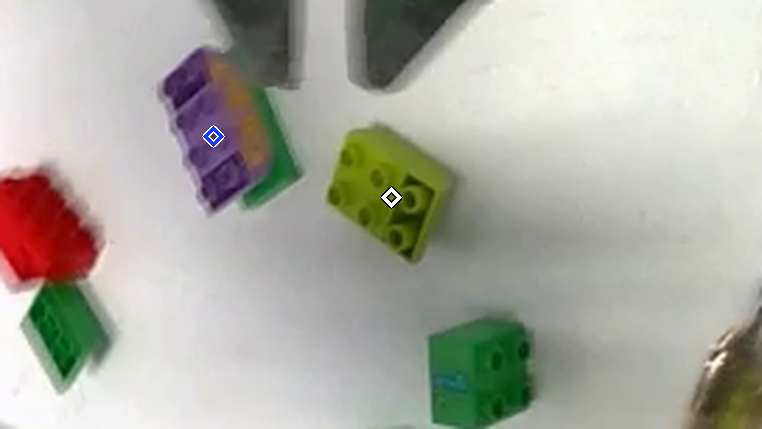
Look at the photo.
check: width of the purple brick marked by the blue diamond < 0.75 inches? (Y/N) N
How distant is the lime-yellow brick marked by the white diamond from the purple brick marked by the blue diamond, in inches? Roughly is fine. approx. 3 inches
